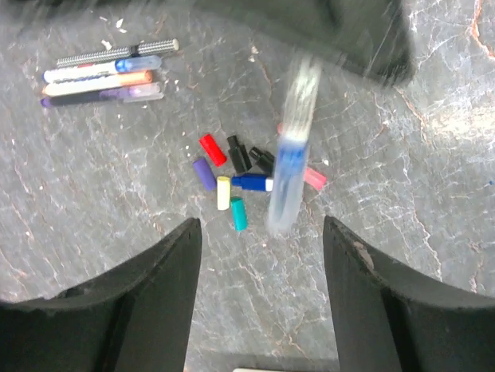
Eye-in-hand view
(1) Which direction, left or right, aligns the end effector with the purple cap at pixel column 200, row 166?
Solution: From what I can see, left.
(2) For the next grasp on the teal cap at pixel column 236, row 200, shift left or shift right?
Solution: left
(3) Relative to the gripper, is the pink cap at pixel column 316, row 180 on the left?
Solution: no
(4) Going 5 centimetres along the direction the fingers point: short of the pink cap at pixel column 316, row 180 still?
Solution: yes
